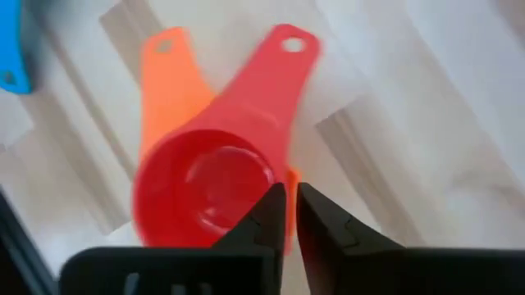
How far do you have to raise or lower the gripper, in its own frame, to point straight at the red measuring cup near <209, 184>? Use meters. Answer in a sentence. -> For the arm to point straight at the red measuring cup near <209, 184>, its up/down shift in the gripper's frame is 0.023 m down.
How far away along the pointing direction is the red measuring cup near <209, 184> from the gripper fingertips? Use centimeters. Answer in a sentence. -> The along-axis distance from the fingertips to the red measuring cup near <209, 184> works out to 5.2 cm.
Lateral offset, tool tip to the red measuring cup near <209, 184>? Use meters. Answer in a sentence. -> To be in line with the red measuring cup near <209, 184>, the fingertips should slide 0.045 m left.
